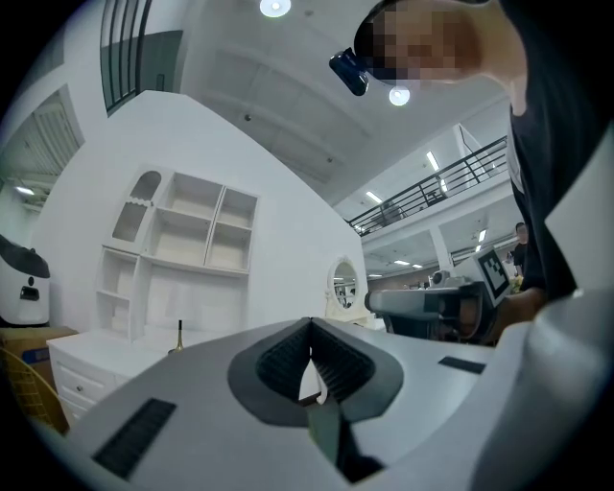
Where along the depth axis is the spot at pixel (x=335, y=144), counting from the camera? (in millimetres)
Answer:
I'd estimate 4635 mm.
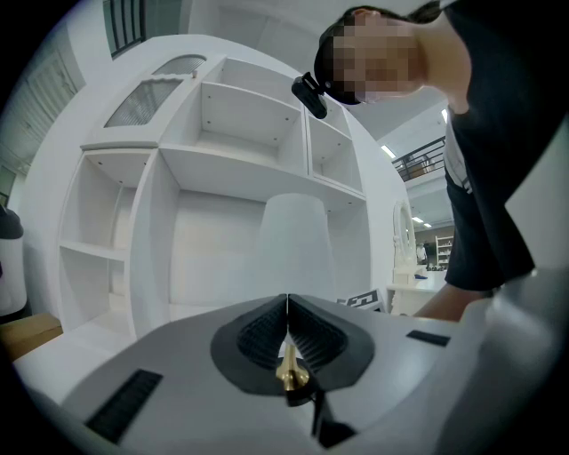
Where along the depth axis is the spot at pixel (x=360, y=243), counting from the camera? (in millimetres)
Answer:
I'd estimate 499 mm.
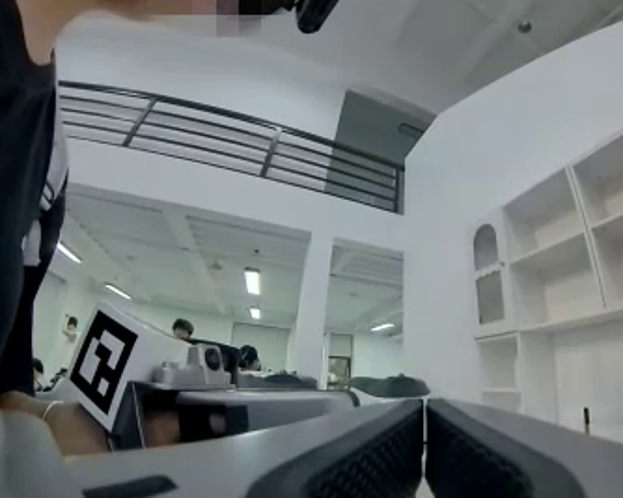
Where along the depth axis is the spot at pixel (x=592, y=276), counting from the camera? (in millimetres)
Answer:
I'd estimate 773 mm.
